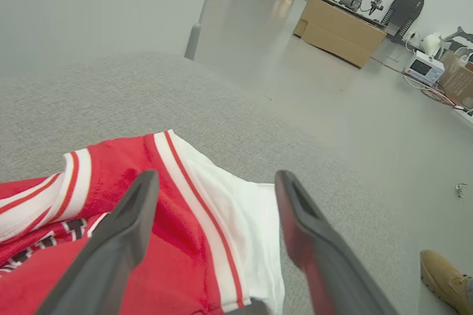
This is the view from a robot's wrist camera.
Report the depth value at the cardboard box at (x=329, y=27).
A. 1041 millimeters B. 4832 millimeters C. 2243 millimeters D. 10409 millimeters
C

